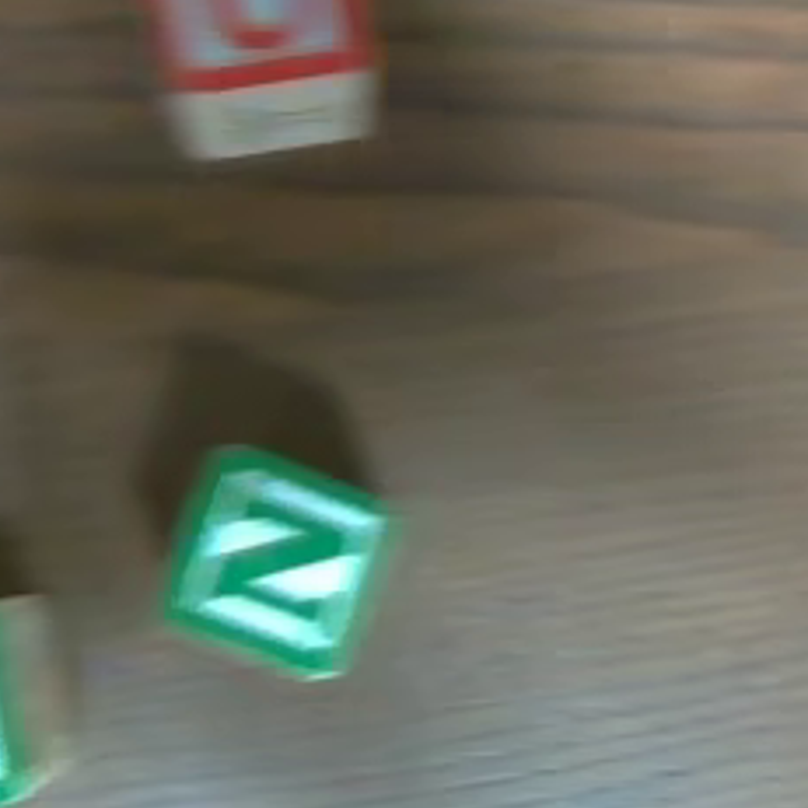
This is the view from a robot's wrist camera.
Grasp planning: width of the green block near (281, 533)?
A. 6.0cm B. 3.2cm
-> B
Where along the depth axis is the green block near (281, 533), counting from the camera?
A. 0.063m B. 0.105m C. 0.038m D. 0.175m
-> D
